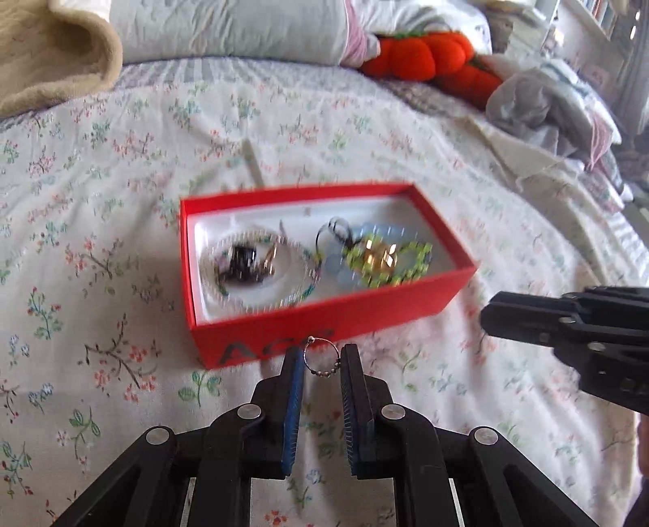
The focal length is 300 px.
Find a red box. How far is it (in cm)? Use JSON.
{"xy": [246, 337], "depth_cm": 14.4}
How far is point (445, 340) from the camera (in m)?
0.209
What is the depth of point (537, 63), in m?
0.549
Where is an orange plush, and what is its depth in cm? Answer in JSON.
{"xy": [438, 57], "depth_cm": 59.4}
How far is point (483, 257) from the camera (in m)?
0.283
